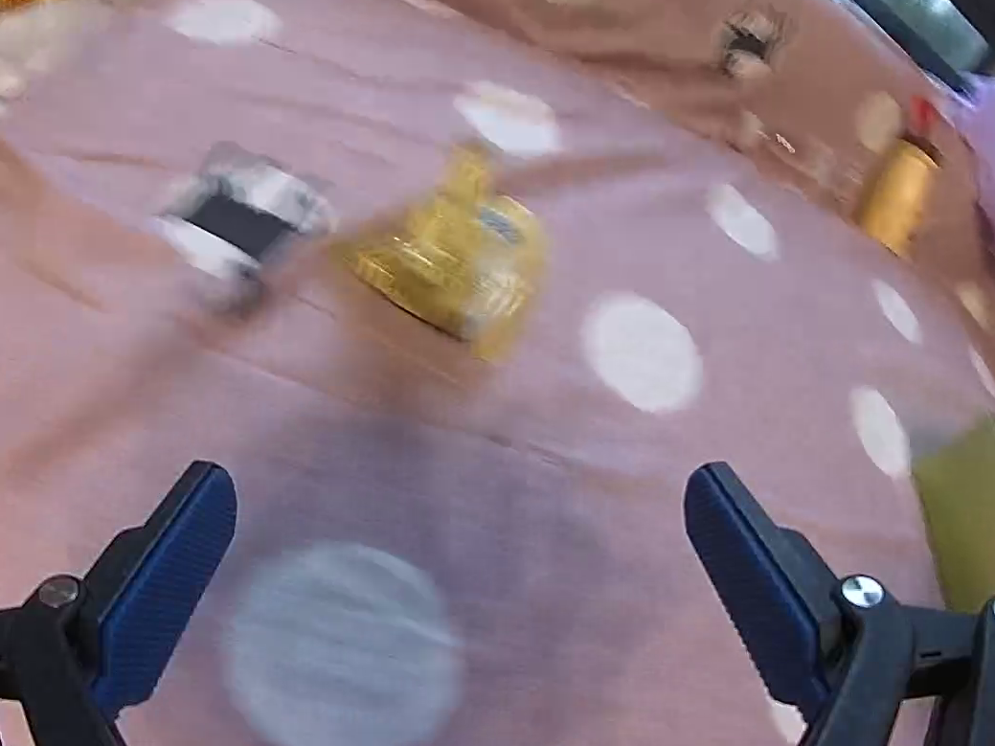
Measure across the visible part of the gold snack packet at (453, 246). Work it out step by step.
Real size: about 6.1 cm
Edge pixels: (412, 204), (521, 316)
Apparent size = sqrt((521 - 412)^2 + (316 - 204)^2) = 156 px
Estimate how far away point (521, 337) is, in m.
0.253
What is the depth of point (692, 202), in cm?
38.6
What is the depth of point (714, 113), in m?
0.530
